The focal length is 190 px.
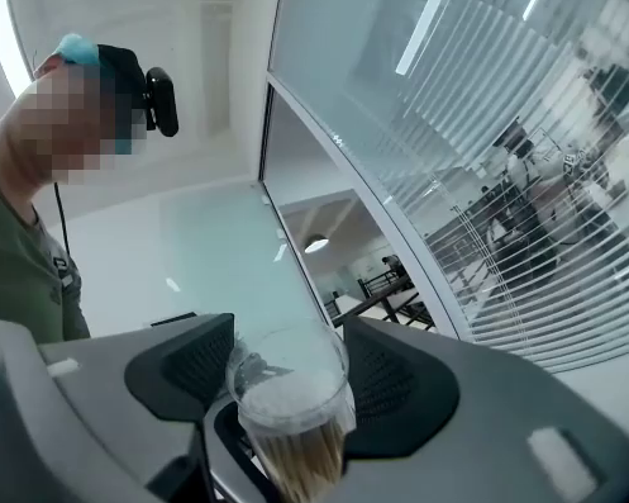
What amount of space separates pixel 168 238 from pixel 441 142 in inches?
61.12

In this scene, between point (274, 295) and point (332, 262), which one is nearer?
point (274, 295)

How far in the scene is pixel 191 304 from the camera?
1.06 m

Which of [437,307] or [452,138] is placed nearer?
[452,138]

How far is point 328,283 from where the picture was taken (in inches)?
169.28

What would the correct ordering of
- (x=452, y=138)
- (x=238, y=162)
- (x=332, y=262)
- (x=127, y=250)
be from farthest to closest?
(x=332, y=262) > (x=238, y=162) > (x=127, y=250) > (x=452, y=138)

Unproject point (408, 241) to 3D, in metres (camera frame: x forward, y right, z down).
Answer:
(0.523, 0.265, -0.024)

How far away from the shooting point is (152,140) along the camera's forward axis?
1.37m

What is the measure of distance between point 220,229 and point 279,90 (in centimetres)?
101.1

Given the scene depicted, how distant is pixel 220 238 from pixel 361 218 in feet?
12.82

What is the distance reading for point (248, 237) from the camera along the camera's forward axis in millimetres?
1359

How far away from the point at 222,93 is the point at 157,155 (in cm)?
95.9

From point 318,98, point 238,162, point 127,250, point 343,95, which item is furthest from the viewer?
point 238,162

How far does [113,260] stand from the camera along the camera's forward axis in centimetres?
92.6

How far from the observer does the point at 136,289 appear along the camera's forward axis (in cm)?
94.4

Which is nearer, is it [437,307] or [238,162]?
[437,307]

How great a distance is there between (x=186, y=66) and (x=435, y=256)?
2295 mm

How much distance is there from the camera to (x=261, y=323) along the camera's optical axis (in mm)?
1168

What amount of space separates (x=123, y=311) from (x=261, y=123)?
1.55m

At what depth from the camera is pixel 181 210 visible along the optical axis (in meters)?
1.25

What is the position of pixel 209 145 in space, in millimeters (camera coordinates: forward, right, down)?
(1792, -1206, -1216)

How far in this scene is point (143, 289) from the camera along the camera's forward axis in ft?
3.17

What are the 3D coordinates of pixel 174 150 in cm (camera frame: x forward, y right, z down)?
(151.3, -147.3, -104.0)
